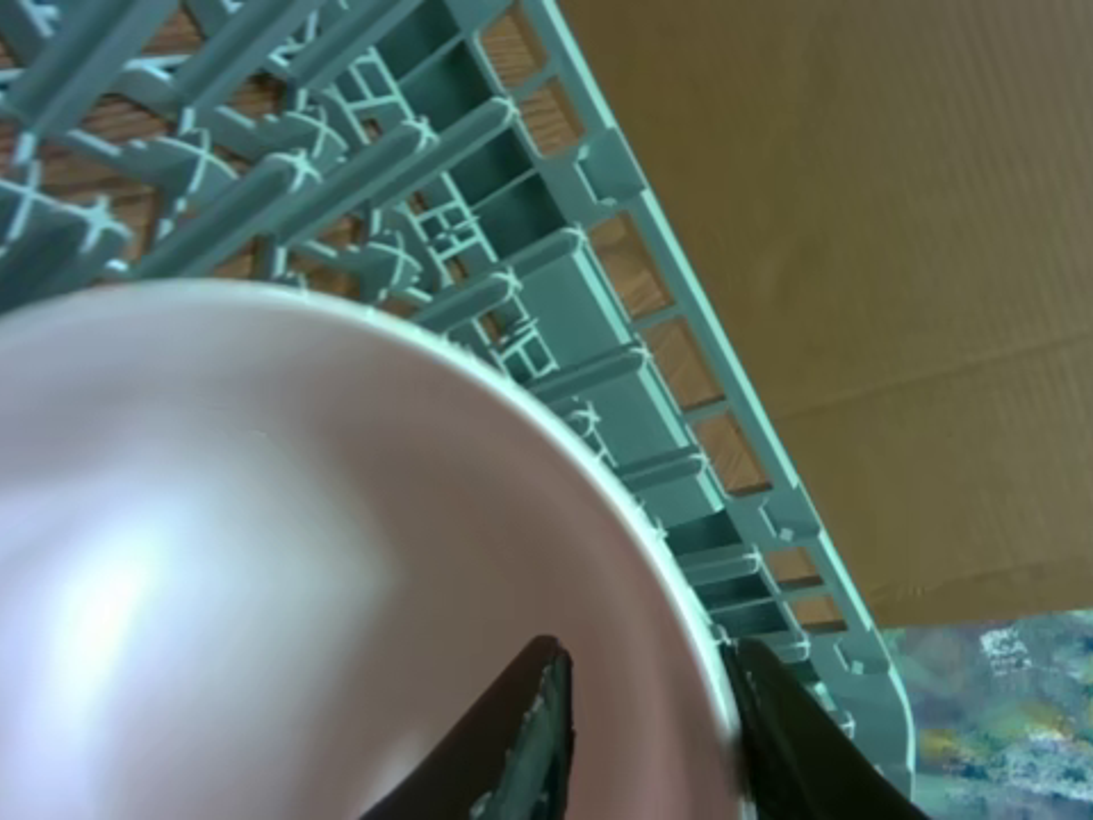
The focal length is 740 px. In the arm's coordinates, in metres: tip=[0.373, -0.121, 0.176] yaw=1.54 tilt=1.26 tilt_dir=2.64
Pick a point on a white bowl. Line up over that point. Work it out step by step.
White bowl: at (269, 520)
Where the gripper would land: (347, 725)
Offset right in the picture ≈ -0.024 m
Offset up in the picture ≈ 0.028 m
Picture right, in the arm's axes = (cos(yaw), sin(yaw)) = (cos(1.54), sin(1.54)) = (0.031, 1.000)
Picture up, in the arm's axes = (-sin(yaw), cos(yaw)) = (-1.000, 0.031)
Move = offset right × picture right + offset up × picture up = -0.024 × (0.031, 1.000) + 0.028 × (-1.000, 0.031) = (-0.029, -0.023) m
Target = tip + move = (0.373, -0.121) + (-0.029, -0.023) = (0.344, -0.144) m
Length of the move = √((-0.029)² + (-0.023)²) = 0.037 m
Lined up to begin with (within 0.02 m)? 0.037 ≥ 0.02, so no
